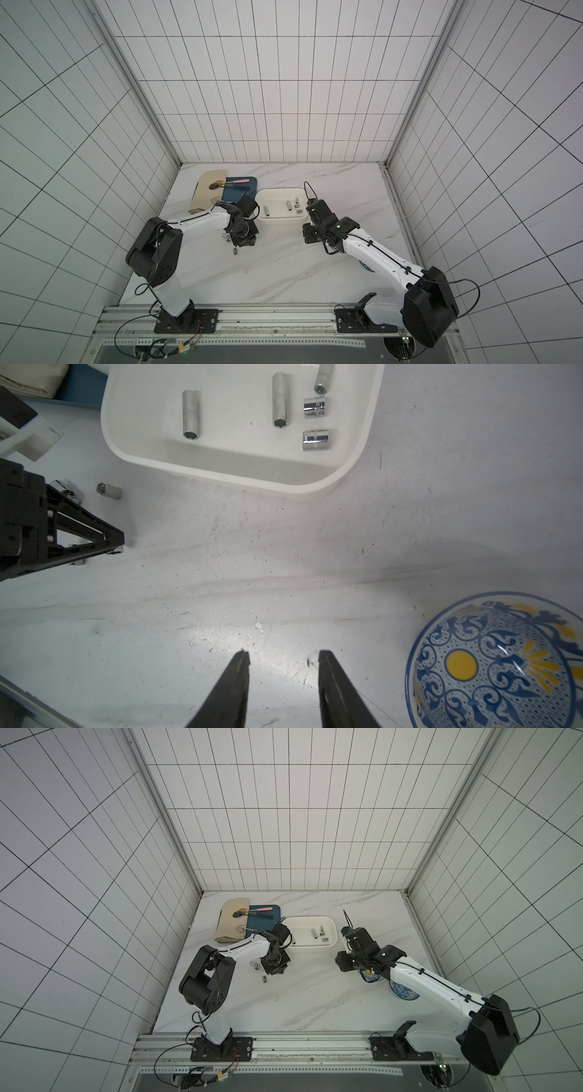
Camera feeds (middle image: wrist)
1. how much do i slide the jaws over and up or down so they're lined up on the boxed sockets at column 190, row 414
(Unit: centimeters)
left: 11.2 cm / up: 11.0 cm
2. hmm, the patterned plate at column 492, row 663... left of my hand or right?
right
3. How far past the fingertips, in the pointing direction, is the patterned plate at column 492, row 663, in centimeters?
about 4.8 cm
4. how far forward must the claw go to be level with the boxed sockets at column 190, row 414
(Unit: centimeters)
about 21.3 cm
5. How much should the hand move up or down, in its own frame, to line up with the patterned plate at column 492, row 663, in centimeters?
down: 6.6 cm
